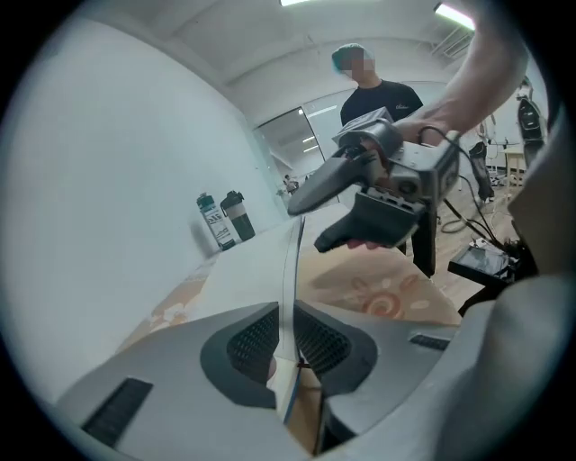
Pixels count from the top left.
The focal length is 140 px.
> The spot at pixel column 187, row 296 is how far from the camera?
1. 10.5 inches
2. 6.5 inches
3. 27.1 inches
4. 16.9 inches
1
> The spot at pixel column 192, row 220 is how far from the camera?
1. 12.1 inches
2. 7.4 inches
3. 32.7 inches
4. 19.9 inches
4
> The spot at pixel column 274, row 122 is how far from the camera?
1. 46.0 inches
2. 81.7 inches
2
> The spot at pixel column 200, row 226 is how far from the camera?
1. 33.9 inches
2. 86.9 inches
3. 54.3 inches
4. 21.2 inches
4
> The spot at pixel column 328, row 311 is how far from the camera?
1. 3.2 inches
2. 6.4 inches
1
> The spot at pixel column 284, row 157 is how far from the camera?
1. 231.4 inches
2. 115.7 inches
2
